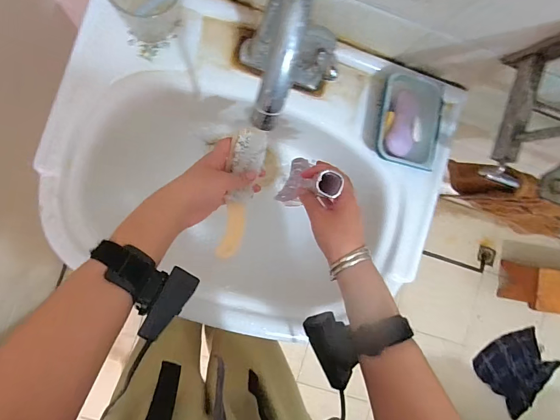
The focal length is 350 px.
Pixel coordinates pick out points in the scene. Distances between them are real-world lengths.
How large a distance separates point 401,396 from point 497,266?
5.569 feet

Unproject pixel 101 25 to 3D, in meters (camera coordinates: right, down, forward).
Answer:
(-0.247, -0.256, 0.442)

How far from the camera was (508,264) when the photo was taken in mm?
1796

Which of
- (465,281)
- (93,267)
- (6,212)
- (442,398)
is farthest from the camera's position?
(465,281)

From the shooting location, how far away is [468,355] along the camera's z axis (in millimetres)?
1802

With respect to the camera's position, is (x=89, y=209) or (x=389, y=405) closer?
(x=389, y=405)

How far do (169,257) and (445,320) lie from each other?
1712 millimetres

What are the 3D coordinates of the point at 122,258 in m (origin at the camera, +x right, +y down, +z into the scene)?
(-0.143, 0.043, 0.306)

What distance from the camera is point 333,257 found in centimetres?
39.9

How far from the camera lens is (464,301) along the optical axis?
1.79m

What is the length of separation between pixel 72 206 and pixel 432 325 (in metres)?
1.85

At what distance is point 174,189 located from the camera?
358mm

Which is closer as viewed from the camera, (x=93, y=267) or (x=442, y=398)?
(x=93, y=267)

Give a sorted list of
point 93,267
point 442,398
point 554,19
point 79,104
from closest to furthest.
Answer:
point 93,267 < point 442,398 < point 554,19 < point 79,104

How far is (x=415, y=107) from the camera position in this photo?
1.728ft

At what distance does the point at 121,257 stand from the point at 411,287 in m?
1.87

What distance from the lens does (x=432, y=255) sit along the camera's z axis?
187.7cm

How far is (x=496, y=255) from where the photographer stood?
5.867ft

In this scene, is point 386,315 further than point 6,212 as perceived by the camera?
No

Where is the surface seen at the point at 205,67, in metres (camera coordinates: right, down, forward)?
(-0.110, -0.207, 0.484)

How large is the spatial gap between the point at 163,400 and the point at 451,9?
62.5cm

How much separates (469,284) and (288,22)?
6.096ft

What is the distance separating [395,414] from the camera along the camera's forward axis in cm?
36.0
